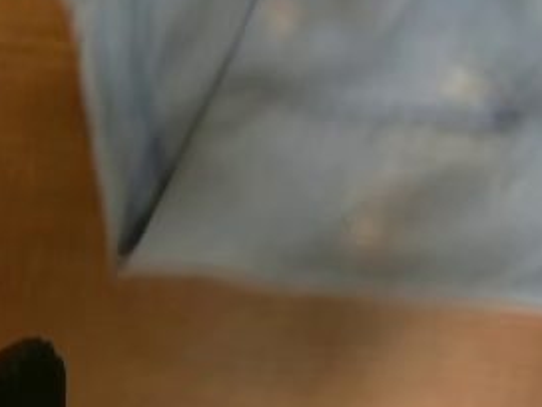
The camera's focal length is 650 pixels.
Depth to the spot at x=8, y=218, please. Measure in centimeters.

That's 22 cm.

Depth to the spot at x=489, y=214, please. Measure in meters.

The spot at x=489, y=214 sits about 0.20 m away.

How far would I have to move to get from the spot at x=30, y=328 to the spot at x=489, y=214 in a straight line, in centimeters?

16 cm

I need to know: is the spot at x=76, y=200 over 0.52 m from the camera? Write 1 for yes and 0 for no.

0

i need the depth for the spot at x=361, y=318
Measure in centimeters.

22 cm from the camera.

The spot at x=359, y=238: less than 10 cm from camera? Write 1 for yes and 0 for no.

0

